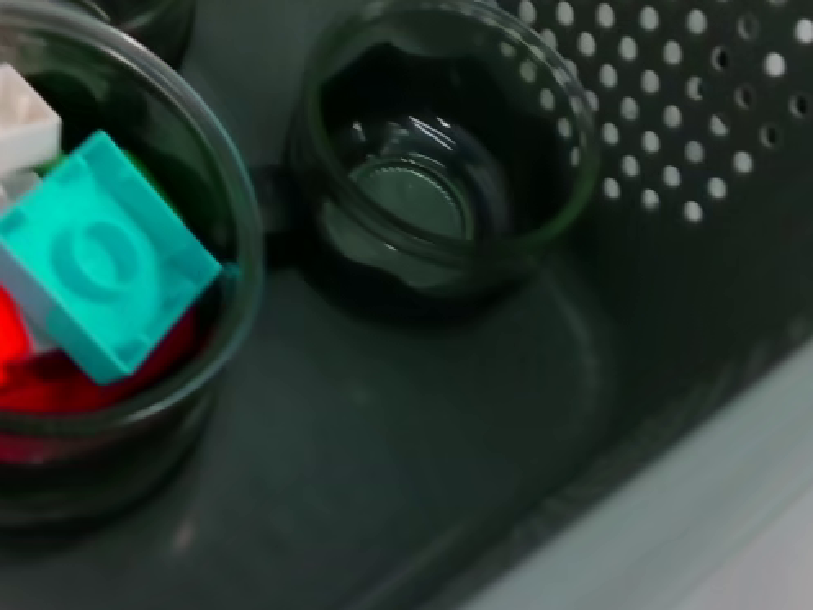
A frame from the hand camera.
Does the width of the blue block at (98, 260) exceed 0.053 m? No
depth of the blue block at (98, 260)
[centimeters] 17.4
